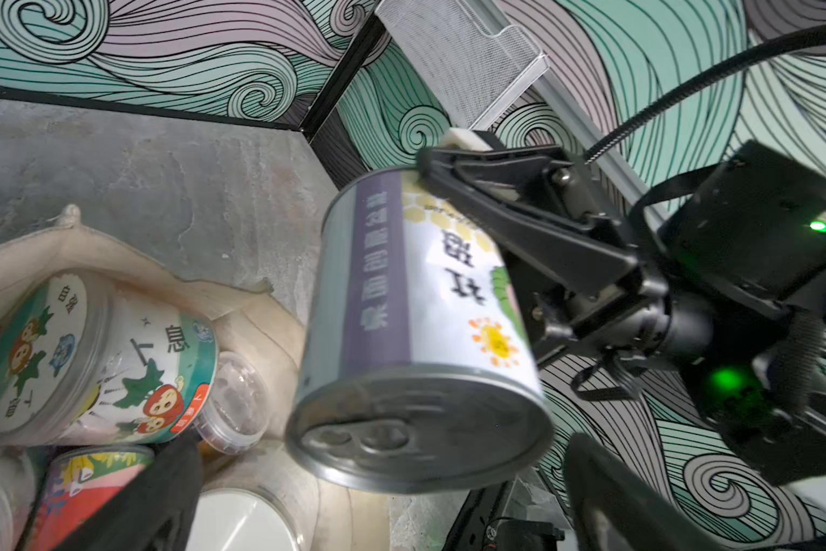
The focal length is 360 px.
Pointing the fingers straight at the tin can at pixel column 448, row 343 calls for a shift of 16 mm right and 26 mm up.
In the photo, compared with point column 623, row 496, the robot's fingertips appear higher.
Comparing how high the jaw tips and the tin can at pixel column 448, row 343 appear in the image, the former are lower.
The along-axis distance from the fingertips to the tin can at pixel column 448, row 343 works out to 8 mm.
